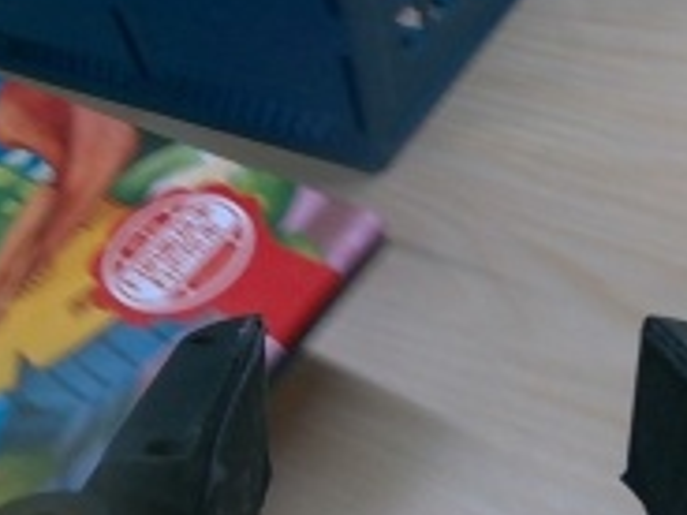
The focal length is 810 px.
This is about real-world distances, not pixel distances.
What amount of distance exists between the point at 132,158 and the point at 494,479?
0.349ft

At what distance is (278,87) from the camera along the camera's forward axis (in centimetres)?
23.3

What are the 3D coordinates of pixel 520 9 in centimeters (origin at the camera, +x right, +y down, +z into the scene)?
(6.0, -8.3, 27.9)

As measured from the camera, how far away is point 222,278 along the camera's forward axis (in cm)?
15.5

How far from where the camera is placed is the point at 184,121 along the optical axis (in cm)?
27.4

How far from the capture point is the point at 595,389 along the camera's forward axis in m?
0.177

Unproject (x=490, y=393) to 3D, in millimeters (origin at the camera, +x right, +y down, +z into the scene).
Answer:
(34, 31, 182)

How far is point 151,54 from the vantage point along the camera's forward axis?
0.255 metres

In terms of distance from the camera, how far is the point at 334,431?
184mm

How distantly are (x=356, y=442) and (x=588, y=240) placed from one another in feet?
0.260

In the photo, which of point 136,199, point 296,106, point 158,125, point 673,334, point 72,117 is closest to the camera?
point 673,334

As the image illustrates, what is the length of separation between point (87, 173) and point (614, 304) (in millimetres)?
125

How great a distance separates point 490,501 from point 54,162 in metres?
0.124

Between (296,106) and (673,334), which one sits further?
(296,106)

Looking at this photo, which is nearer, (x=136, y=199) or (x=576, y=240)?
(x=136, y=199)

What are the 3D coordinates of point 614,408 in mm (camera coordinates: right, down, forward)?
(59, 33, 173)

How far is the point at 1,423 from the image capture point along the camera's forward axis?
0.144m

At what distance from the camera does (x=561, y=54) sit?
25.8 cm

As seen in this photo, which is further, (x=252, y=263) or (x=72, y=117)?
(x=72, y=117)

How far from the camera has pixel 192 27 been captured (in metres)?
0.235

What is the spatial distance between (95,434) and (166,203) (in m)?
0.054

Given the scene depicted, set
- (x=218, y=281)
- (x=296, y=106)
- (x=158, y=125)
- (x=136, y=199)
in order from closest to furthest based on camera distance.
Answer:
(x=218, y=281), (x=136, y=199), (x=296, y=106), (x=158, y=125)

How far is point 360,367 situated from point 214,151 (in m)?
0.100
